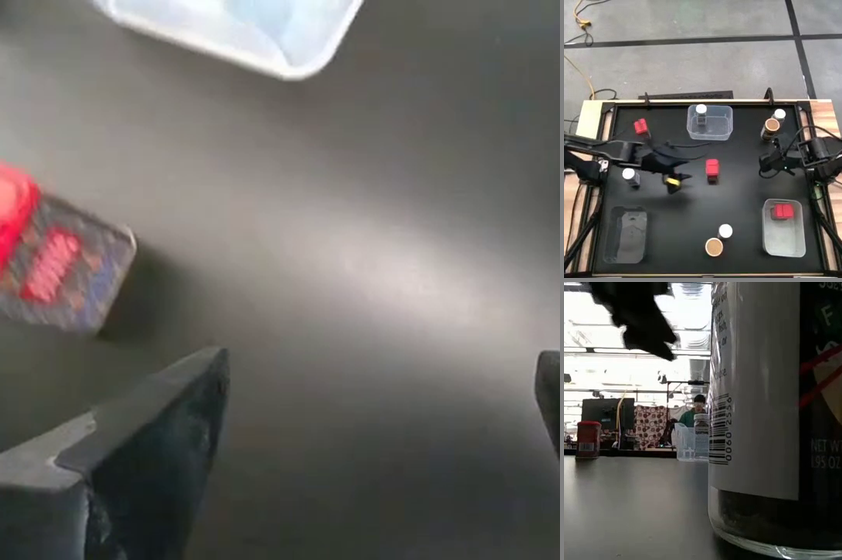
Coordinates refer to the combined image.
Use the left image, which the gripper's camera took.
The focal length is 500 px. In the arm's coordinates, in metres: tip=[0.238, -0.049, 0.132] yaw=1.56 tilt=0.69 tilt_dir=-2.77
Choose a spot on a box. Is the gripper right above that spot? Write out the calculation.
Box: at (11, 247)
Where the gripper would land: (438, 397)
Error right in the picture ≈ -0.174 m
Error up in the picture ≈ 0.061 m
Picture right, in the arm's axes = (cos(yaw), sin(yaw)) = (cos(1.56), sin(1.56)) = (0.011, 1.000)
Picture up, in the arm's axes = (-sin(yaw), cos(yaw)) = (-1.000, 0.011)
Move = error right × picture right + error up × picture up = -0.174 × (0.011, 1.000) + 0.061 × (-1.000, 0.011) = (-0.063, -0.173) m
New position = tip + move = (0.238, -0.049) + (-0.063, -0.173) = (0.175, -0.222) m
Distance to move = √((-0.063)² + (-0.173)²) = 0.184 m
Lined up (within 0.02 m)? 0.184 ≥ 0.02, so no
